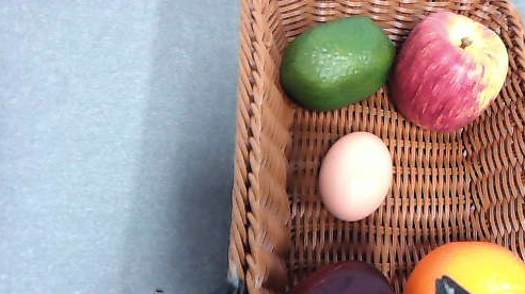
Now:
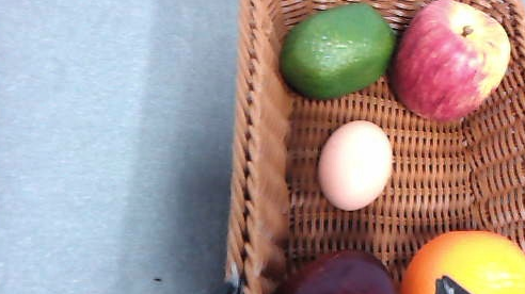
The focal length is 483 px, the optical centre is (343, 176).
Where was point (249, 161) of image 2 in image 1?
[250, 172]
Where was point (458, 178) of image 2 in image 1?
[458, 188]
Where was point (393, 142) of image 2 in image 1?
[393, 152]
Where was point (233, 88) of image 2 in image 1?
[234, 100]
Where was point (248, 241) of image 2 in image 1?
[249, 252]
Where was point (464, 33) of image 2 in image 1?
[463, 45]
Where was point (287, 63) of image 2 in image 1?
[288, 75]
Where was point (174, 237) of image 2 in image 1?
[175, 248]
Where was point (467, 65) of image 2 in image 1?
[466, 76]
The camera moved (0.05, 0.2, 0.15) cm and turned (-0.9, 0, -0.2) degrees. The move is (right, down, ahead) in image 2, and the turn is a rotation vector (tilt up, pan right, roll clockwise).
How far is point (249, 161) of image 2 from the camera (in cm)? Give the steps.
Same point in image 1: (250, 172)
Lens distortion: small
Without the rotation = (250, 172) rotated by (0.9, 0, 0.2) degrees = (250, 164)
Shift in y = 164 − 161 = 3 px, too small to triangulate
Estimated depth ≈ 25.0 cm
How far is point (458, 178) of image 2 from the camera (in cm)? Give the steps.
Same point in image 1: (458, 188)
Lens distortion: small
Without the rotation = (458, 188) rotated by (0.9, 0, 0.2) degrees = (458, 181)
Shift in y = 181 − 178 = 3 px, too small to triangulate
Estimated depth ≈ 33.9 cm
